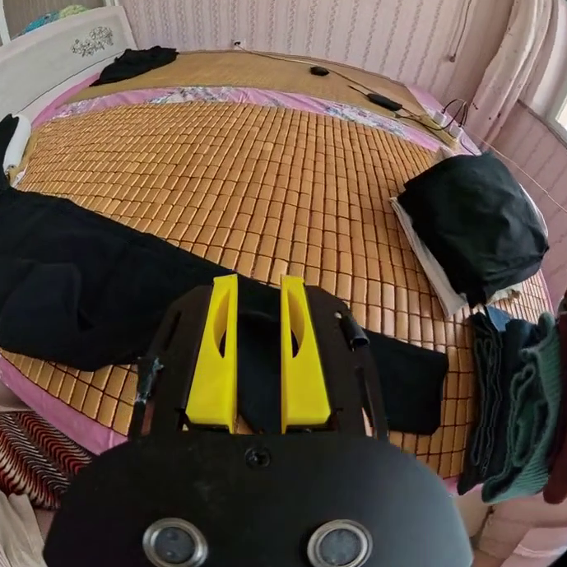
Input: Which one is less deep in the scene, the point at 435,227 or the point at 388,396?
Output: point at 388,396
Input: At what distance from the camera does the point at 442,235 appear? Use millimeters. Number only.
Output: 350
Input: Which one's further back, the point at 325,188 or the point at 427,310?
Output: point at 325,188
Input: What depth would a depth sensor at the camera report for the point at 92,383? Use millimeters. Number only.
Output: 235
